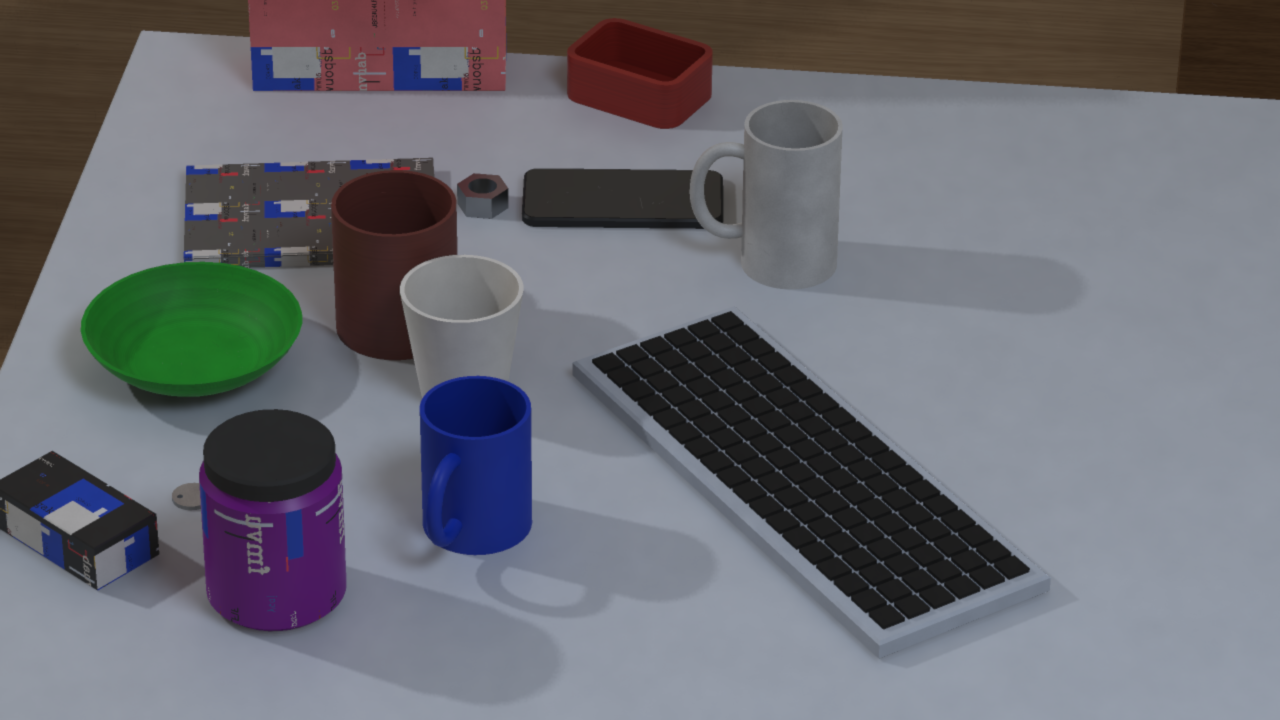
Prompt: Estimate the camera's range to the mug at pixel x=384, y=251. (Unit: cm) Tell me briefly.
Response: Around 275 cm.

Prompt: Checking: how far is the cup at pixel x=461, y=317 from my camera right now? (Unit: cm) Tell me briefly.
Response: 277 cm from the camera.

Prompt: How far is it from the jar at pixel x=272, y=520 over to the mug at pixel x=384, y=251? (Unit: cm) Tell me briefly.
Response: Approximately 31 cm.

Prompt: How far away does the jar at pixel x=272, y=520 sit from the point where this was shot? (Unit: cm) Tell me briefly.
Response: Depth: 250 cm.

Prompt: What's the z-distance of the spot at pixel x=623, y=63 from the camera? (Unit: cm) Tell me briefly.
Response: 312 cm or so.

